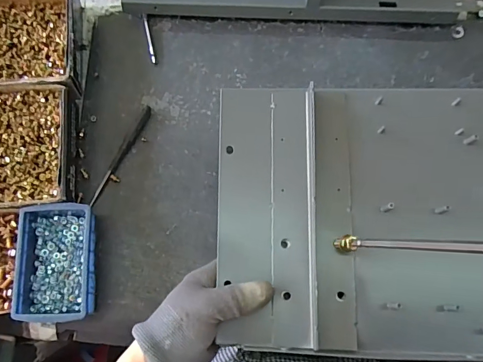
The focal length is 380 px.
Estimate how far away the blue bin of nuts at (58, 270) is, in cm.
49.9
